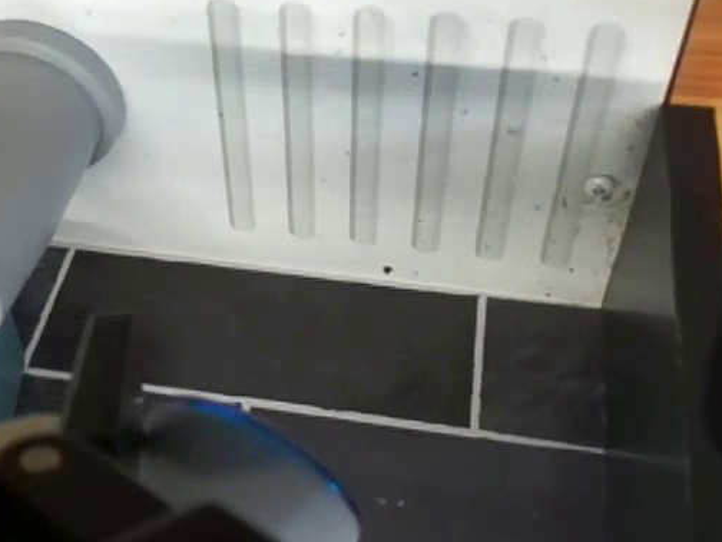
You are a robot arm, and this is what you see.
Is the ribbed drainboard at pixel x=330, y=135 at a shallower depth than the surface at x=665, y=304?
No
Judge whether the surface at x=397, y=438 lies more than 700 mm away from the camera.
No
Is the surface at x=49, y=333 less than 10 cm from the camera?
No
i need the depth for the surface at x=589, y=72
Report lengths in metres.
Close to 0.264 m.
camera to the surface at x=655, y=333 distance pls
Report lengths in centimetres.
The depth is 24.8 cm.
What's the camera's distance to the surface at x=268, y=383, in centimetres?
Looks like 30.6 cm.
